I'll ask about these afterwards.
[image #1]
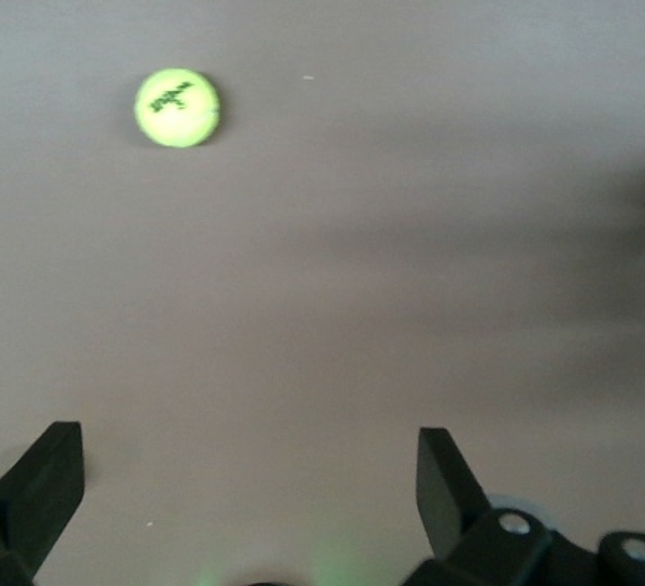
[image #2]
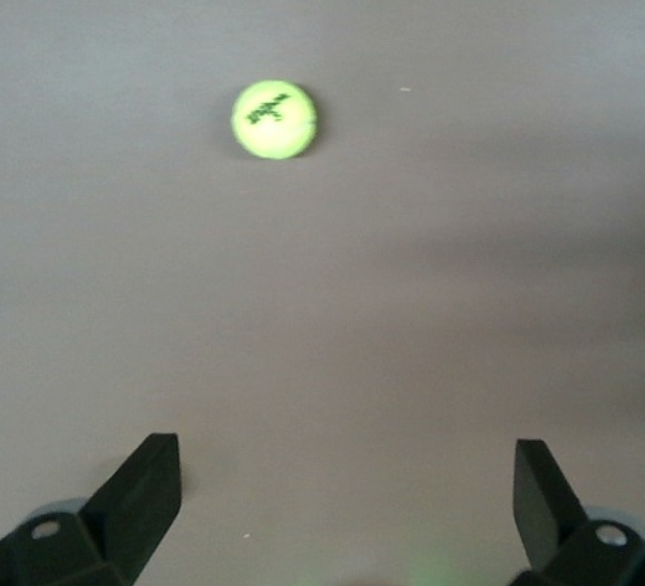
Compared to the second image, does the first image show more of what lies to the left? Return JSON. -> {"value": "no"}
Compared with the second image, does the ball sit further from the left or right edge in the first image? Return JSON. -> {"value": "right"}
